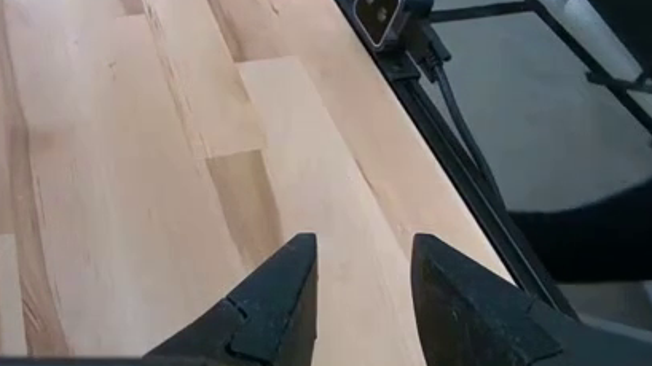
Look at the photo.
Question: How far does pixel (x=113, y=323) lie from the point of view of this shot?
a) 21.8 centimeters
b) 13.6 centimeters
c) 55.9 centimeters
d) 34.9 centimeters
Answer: a

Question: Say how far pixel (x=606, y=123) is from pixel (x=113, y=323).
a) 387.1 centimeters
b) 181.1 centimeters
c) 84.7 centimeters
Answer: b

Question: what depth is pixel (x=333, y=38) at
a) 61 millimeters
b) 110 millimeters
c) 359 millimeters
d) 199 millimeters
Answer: c

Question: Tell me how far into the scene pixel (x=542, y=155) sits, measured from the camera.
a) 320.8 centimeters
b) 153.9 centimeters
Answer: b

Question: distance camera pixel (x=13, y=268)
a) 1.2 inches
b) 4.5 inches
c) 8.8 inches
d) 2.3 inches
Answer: c

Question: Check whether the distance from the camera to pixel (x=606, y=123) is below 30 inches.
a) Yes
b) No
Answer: b

